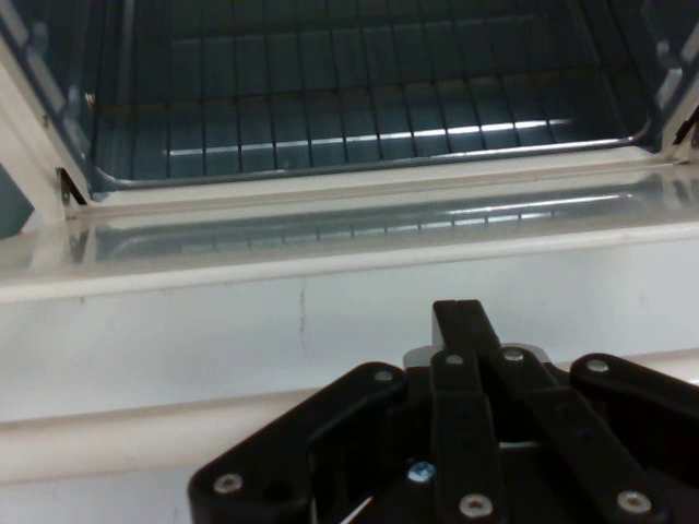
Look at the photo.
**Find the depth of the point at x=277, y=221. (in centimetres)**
43.5 cm

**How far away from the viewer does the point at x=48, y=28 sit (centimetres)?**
38.2 cm

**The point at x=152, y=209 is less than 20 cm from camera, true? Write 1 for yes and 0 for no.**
0

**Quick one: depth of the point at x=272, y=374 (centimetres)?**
43.2 cm

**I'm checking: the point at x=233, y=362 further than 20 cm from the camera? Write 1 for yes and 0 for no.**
1

